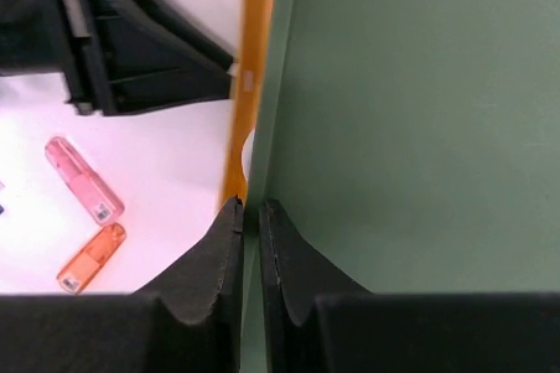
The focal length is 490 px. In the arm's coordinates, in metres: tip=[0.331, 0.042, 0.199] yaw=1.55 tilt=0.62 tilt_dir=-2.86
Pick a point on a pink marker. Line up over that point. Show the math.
Pink marker: pixel (82, 181)
Spot straight below the gripper: (252, 208)
Offset right in the picture ≈ -0.192 m
Offset up in the picture ≈ -0.083 m (measured parallel to the ground, though from here the point appears above the landing spot)
Picture right, in the arm's axes = (cos(yaw), sin(yaw)) = (cos(1.55), sin(1.55)) = (0.021, 1.000)
Picture up, in the arm's axes = (-sin(yaw), cos(yaw)) = (-1.000, 0.021)
Move = offset right * picture right + offset up * picture up = -0.192 * (0.021, 1.000) + (-0.083) * (-1.000, 0.021) = (0.079, -0.194) m
New position = tip + move = (0.331, 0.042) + (0.079, -0.194) = (0.410, -0.152) m
Distance to move = sqrt(0.079^2 + (-0.194)^2) = 0.209 m
Lined up to begin with (within 0.02 m)? 0.209 >= 0.02, so no
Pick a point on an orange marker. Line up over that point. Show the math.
Orange marker: pixel (89, 258)
Spot straight below the gripper: (252, 208)
Offset right in the picture ≈ -0.193 m
Offset up in the picture ≈ -0.154 m
Picture right, in the arm's axes = (cos(yaw), sin(yaw)) = (cos(1.55), sin(1.55)) = (0.021, 1.000)
Picture up, in the arm's axes = (-sin(yaw), cos(yaw)) = (-1.000, 0.021)
Move = offset right * picture right + offset up * picture up = -0.193 * (0.021, 1.000) + (-0.154) * (-1.000, 0.021) = (0.150, -0.196) m
New position = tip + move = (0.331, 0.042) + (0.150, -0.196) = (0.481, -0.154) m
Distance to move = sqrt(0.150^2 + (-0.196)^2) = 0.247 m
Lined up to begin with (within 0.02 m)? 0.247 >= 0.02, so no
